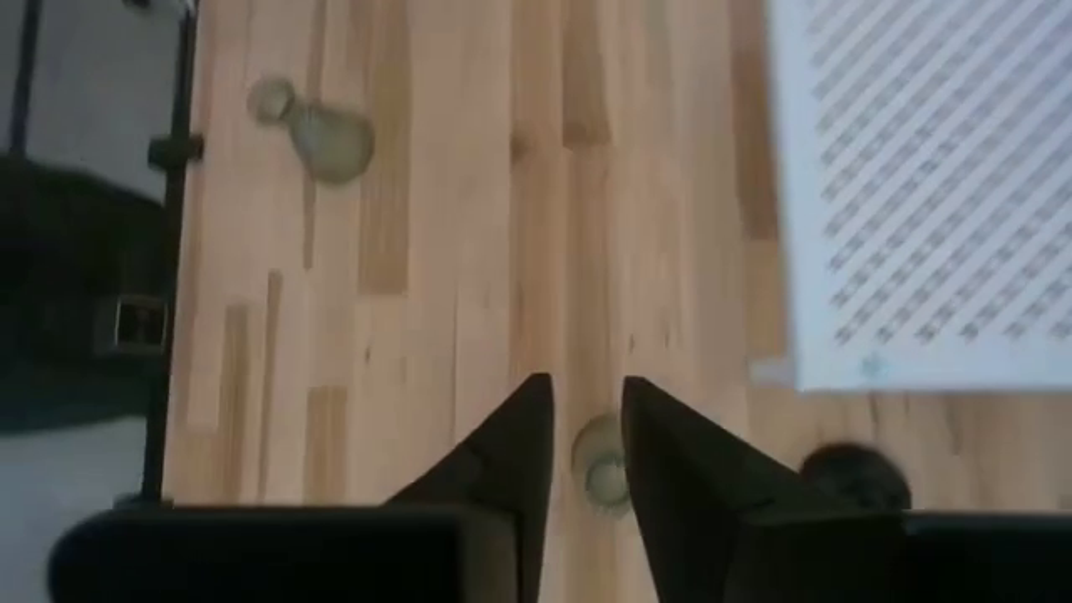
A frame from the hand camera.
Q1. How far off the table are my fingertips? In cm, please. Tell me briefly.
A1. I'd estimate 30 cm.

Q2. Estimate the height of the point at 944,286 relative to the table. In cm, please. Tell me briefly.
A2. It's 15 cm up.

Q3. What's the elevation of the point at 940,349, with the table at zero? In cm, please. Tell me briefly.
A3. It's 15 cm up.

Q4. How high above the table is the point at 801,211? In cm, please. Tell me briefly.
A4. It's 16 cm up.

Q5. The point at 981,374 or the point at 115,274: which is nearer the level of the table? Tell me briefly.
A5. It's the point at 115,274.

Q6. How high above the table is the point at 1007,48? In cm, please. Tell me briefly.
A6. It's 15 cm up.

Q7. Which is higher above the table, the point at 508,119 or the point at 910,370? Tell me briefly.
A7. The point at 910,370 is higher.

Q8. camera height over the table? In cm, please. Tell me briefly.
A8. It's 41 cm up.

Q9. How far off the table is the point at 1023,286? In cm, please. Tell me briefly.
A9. It's 15 cm up.

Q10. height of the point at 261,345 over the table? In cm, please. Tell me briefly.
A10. It's 0 cm up.

